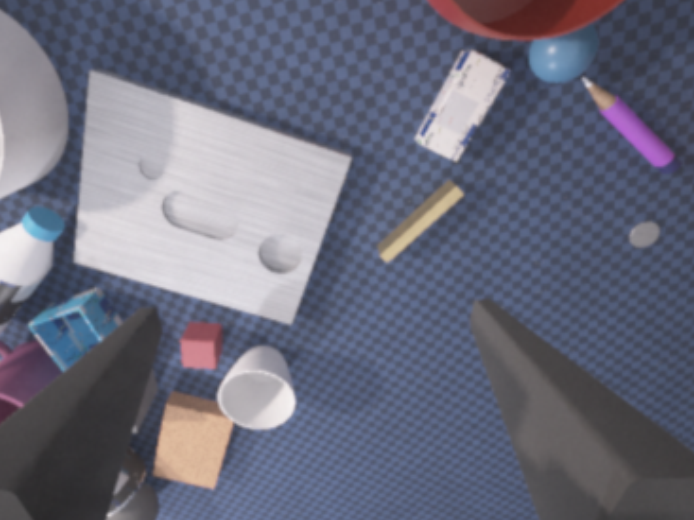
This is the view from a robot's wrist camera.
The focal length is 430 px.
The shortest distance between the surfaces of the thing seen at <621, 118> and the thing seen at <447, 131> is 2.4in.
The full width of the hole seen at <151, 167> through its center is 0.8in.
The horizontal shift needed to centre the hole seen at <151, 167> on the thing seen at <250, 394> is 9.2in.
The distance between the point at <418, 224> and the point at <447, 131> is 3.1in.
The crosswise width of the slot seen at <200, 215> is 1.4in.
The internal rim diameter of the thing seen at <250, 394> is 2.8in.
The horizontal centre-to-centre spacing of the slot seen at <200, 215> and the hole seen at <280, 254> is 3.1in.
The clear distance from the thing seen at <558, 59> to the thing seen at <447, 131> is 0.6in.
